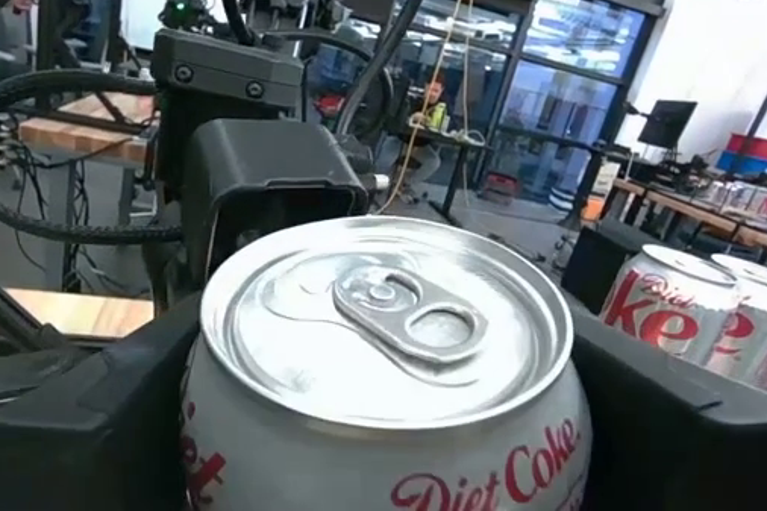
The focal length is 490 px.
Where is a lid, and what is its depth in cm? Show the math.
Pixel: (384, 320)
Opposite edges: (202, 322), (570, 322)
Apparent size = 570 − 202 = 368 px
Actual size ≈ 5.6 cm
Distance from the camera = focal length × actual size ÷ apparent size = 490 × 5.6 ÷ 368 = 7.5 cm
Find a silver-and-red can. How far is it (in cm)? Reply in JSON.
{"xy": [384, 396], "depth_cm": 6.5}
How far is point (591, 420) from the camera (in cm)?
7.7
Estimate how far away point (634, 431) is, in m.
0.070
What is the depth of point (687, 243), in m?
3.135
